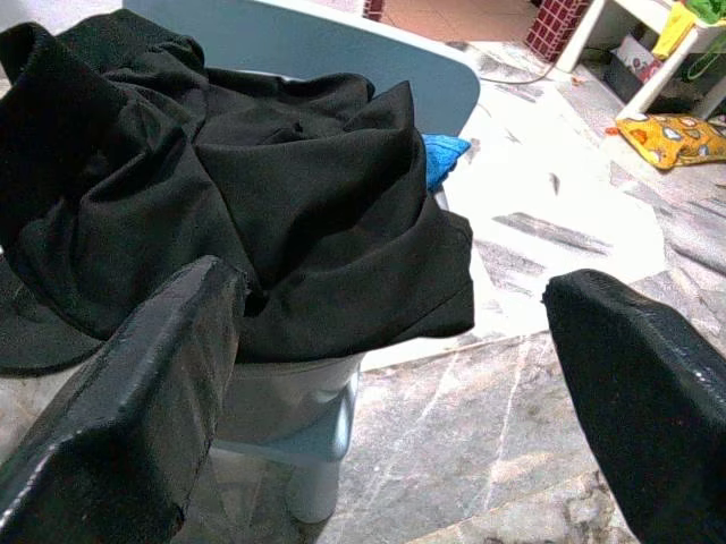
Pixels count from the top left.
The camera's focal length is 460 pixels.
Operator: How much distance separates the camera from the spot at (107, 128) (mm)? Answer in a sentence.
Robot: Seen from the camera, the spot at (107, 128) lies at a depth of 254 mm.
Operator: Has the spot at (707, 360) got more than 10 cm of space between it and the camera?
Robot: No.
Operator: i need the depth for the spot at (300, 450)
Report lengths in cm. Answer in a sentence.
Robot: From the lens, the spot at (300, 450) is about 54.0 cm away.
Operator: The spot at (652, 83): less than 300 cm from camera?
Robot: Yes.
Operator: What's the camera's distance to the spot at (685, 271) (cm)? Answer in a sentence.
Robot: The camera is separated from the spot at (685, 271) by 120.7 cm.
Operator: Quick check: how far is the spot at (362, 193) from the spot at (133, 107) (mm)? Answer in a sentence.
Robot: Going straight from the spot at (362, 193) to the spot at (133, 107) covers 148 mm.
